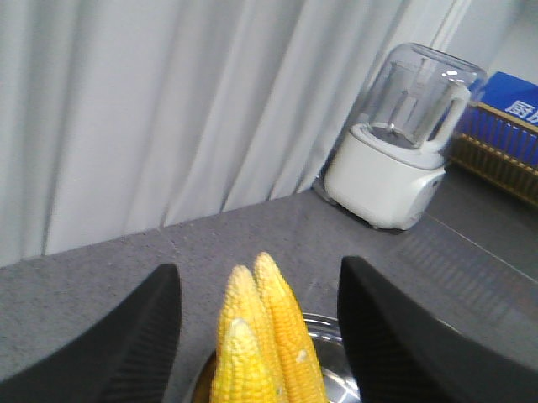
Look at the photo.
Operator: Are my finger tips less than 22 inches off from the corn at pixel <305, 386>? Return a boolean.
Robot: True
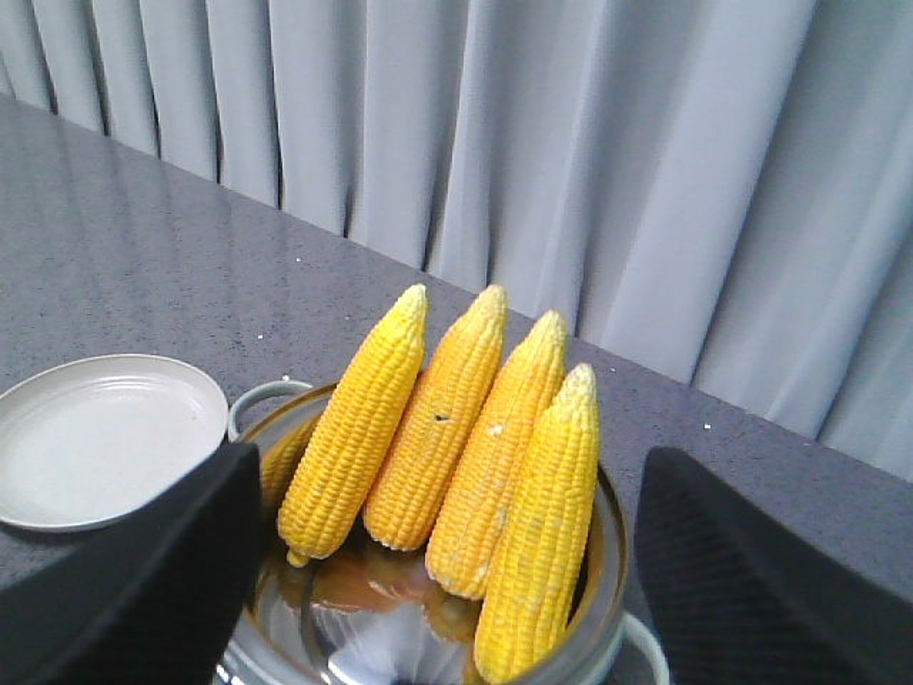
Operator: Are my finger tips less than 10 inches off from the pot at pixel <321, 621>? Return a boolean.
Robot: False
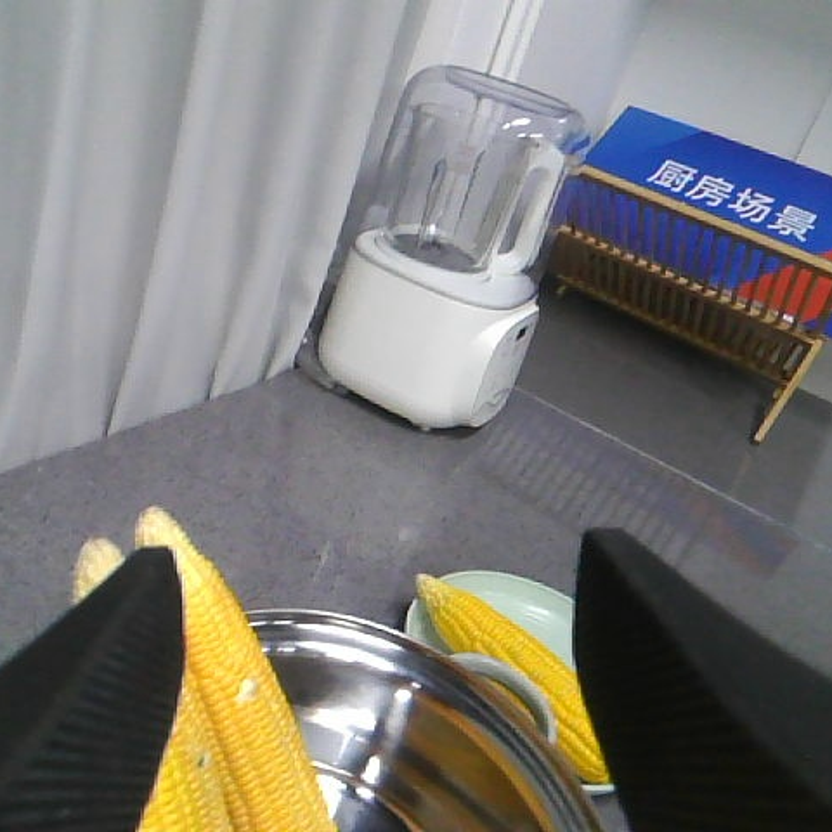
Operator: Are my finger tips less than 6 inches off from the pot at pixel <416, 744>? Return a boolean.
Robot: False
